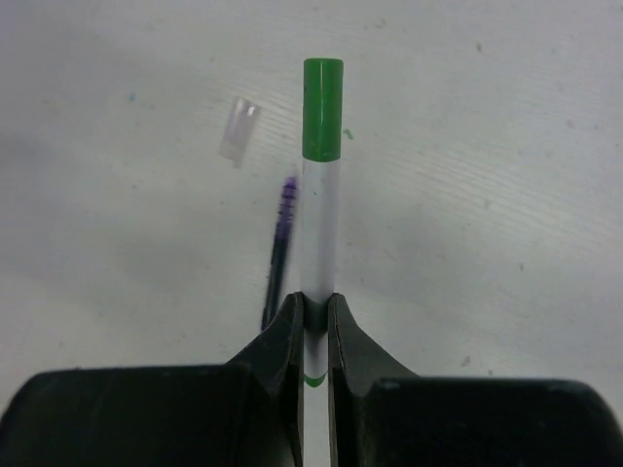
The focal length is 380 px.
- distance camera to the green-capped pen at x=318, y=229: 126 millimetres
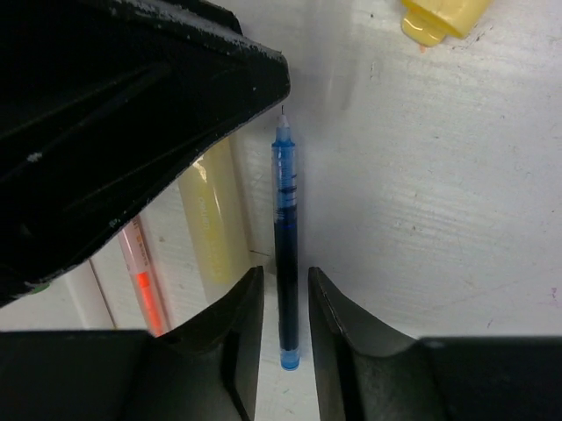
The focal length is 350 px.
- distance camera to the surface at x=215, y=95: 80 millimetres
